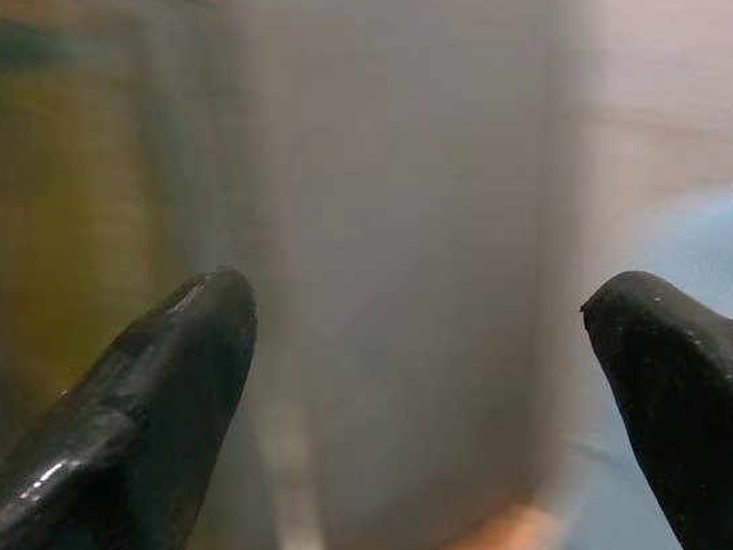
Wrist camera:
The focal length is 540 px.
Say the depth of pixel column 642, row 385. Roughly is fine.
0.08 m
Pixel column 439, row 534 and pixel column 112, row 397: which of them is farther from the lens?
pixel column 439, row 534
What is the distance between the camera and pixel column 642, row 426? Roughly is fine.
0.08 m
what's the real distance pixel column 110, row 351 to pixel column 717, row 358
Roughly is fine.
0.08 m
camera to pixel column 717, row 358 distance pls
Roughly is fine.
0.07 m
